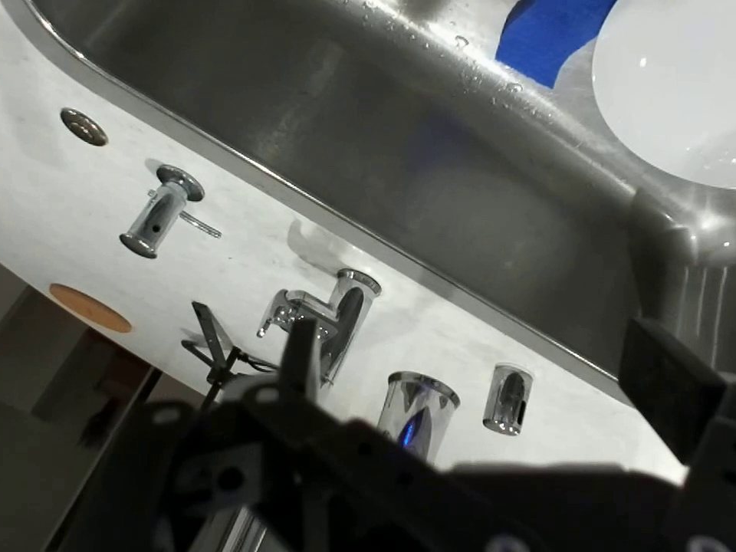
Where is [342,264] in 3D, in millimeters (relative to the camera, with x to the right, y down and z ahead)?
(-26, -12, 578)

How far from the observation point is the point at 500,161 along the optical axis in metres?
0.612

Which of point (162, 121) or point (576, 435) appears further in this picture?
point (576, 435)

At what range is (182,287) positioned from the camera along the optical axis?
863 mm

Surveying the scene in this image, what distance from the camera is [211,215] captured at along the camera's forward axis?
0.597 meters

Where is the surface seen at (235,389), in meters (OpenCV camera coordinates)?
(-0.240, 0.205, 1.017)

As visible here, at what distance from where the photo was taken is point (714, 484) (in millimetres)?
84

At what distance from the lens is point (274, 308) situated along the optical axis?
1.724ft

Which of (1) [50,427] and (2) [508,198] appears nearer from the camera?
(2) [508,198]

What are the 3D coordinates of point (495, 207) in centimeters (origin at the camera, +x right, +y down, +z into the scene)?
(13.5, -7.3, 59.9)

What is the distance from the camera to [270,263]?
64.6 centimetres

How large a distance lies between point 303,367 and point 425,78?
0.531m

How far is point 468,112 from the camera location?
608mm

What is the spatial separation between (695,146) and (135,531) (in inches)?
24.24

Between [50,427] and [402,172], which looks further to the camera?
[50,427]

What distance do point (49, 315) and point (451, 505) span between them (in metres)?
7.391

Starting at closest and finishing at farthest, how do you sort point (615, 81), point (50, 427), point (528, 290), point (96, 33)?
point (96, 33)
point (615, 81)
point (528, 290)
point (50, 427)

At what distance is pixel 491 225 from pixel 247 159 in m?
0.258

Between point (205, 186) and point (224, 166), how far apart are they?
0.051 metres

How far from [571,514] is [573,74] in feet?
1.833

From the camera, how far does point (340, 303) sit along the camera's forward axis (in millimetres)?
571

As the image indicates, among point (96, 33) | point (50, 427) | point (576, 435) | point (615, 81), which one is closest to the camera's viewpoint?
point (96, 33)

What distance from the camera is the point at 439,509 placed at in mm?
76
